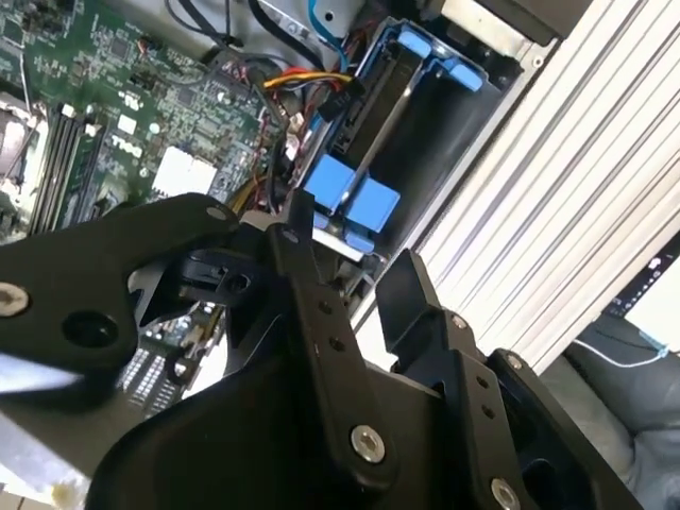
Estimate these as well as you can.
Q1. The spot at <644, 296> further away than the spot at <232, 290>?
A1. yes

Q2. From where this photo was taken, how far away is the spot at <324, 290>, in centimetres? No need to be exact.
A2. Approximately 9 cm.

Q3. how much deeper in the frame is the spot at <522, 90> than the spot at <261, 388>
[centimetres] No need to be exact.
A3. Just about 13 cm.

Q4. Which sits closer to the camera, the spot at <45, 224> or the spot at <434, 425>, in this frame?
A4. Should be the spot at <434, 425>.

